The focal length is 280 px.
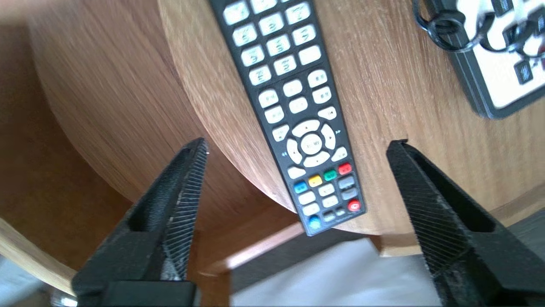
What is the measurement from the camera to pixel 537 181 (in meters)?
0.22

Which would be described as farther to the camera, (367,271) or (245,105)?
(367,271)

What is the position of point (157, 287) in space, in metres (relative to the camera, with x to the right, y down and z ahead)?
(-0.027, 0.031, 0.065)

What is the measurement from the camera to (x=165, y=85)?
0.27 m

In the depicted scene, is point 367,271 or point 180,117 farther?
point 367,271

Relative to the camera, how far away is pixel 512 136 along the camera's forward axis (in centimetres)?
20.7

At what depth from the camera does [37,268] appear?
0.661ft

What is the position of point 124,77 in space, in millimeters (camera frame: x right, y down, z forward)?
(-137, -72, 258)

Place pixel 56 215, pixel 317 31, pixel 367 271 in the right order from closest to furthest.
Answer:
1. pixel 317 31
2. pixel 56 215
3. pixel 367 271

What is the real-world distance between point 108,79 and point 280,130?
18.8 cm

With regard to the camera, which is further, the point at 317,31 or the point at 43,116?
the point at 43,116

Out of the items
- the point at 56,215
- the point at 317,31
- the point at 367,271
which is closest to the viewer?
the point at 317,31

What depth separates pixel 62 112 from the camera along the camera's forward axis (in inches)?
10.27

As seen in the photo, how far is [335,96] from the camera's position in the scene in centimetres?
17.1

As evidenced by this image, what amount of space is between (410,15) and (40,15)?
0.945ft

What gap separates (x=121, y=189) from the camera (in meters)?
0.30

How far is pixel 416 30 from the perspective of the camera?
0.569 feet

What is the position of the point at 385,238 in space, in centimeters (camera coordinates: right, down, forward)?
(10.0, 7.2, 23.9)

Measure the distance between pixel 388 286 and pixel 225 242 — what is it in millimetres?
340

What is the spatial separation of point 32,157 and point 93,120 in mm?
59

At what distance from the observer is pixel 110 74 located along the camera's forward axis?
255mm

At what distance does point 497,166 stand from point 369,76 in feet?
0.44

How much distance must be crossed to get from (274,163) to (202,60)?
83 millimetres
